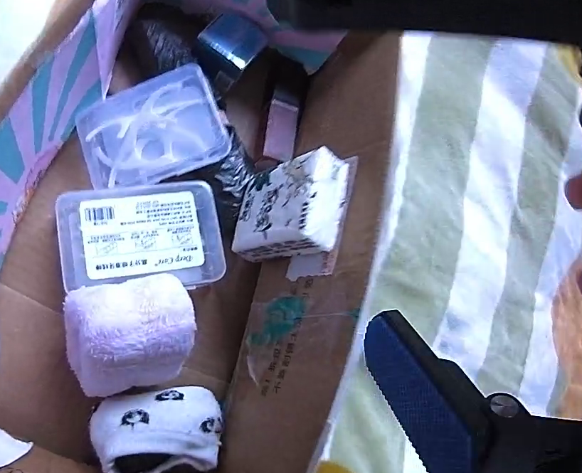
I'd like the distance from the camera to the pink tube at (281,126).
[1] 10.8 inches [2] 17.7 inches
1
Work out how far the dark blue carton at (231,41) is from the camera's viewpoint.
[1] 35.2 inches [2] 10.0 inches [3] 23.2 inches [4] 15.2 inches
2
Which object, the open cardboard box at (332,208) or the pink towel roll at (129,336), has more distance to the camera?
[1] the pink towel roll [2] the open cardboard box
2
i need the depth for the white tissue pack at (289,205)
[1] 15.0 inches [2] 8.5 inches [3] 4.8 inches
2
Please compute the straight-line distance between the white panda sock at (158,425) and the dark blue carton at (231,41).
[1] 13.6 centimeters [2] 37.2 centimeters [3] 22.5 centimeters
3
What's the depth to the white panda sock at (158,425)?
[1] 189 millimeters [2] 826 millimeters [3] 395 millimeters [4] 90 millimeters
1
